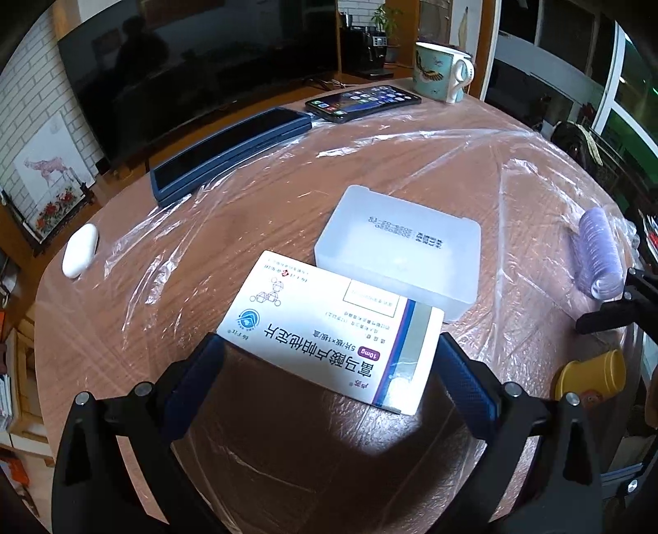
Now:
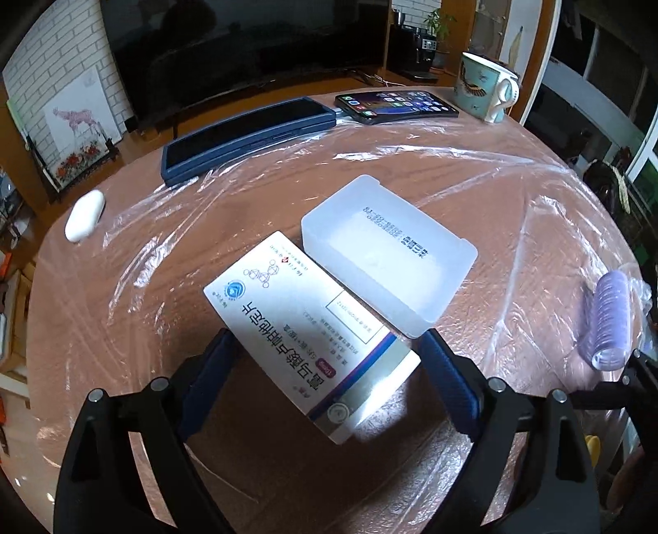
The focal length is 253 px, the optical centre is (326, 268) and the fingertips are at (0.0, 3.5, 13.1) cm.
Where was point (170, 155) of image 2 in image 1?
[159, 177]
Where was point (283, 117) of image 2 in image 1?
[261, 127]
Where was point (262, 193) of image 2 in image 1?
[256, 198]
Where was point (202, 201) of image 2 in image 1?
[200, 214]
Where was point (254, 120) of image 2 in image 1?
[235, 134]
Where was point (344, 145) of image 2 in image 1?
[323, 144]
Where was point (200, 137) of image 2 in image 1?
[184, 158]
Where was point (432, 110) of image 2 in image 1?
[397, 101]
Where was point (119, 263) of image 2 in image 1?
[125, 288]
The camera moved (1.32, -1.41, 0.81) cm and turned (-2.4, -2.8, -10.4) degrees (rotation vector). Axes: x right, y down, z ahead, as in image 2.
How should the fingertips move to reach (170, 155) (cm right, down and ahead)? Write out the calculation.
In image 1: (159, 177)
Lens distortion: too large to triangulate
Depth by eye ≈ 17.0 cm
Right of the camera ≈ -13.3 cm
Down from the camera ≈ -9.7 cm
From the fingertips = (right, down, depth) - fingertips = (-13.3, -9.7, 17.0) - (0.0, 3.5, 13.1) = (-13.3, -13.2, 3.9) cm
Would closing now pinch that exact spot? no
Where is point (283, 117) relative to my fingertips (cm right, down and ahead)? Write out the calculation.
In image 1: (261, 127)
Lens distortion: too large to triangulate
Depth by eye ≈ 18.9 cm
Right of the camera ≈ -3.7 cm
Down from the camera ≈ -13.1 cm
From the fingertips = (right, down, depth) - fingertips = (-3.7, -13.1, 18.9) - (0.0, 3.5, 13.1) = (-3.7, -16.6, 5.8) cm
Would closing now pinch that exact spot? no
